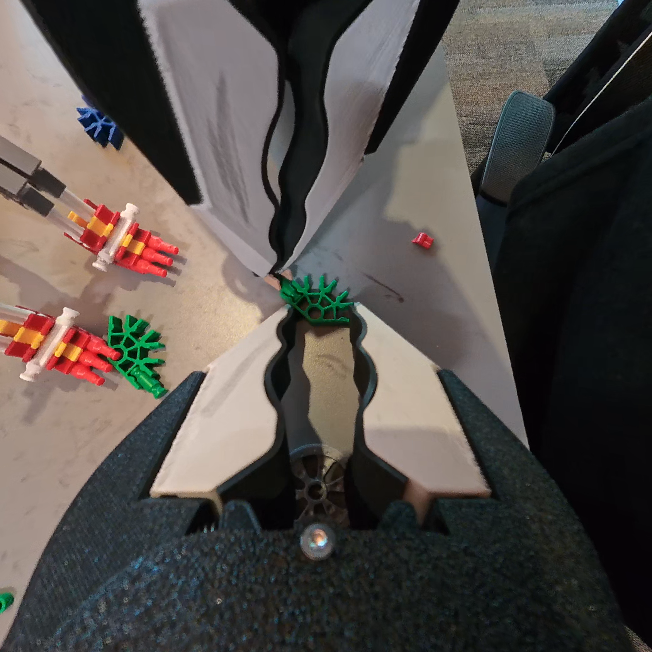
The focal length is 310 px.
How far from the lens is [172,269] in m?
0.158

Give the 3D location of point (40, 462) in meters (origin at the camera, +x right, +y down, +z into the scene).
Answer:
(-0.128, 0.061, 0.135)

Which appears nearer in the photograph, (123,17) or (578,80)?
(123,17)

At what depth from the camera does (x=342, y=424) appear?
0.143 metres

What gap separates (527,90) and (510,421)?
184.9cm

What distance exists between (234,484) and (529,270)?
19.3 centimetres

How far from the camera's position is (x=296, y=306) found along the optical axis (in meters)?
0.150

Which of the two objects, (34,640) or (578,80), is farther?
(578,80)

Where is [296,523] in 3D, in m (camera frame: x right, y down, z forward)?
(-0.013, 0.086, 0.130)

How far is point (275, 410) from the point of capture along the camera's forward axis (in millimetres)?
79

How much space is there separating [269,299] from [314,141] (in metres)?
0.078

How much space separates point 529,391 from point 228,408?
163 millimetres

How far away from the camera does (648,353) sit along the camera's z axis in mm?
121

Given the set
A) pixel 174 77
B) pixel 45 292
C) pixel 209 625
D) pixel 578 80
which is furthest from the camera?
pixel 578 80

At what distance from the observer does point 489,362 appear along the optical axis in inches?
6.00

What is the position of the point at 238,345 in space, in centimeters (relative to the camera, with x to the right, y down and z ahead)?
(-3.0, 0.7, 10.5)

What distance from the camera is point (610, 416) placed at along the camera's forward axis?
0.131 meters

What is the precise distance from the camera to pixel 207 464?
66mm

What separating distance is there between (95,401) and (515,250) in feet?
0.796

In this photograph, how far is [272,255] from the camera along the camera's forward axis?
122 mm

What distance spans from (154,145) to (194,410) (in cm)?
6.1

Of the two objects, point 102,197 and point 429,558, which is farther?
point 102,197

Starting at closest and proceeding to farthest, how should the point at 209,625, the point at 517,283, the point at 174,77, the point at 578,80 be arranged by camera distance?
the point at 209,625
the point at 174,77
the point at 517,283
the point at 578,80
